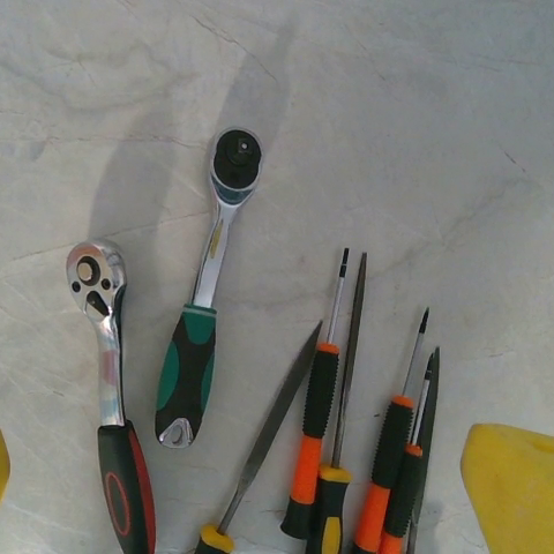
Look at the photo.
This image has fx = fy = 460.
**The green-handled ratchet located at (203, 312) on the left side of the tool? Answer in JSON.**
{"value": true}

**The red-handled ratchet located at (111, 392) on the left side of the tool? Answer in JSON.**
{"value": true}

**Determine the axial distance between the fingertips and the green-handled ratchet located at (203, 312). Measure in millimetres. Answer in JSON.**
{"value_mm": 116}

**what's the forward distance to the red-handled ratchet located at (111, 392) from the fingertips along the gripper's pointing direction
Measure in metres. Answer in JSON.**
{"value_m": 0.094}

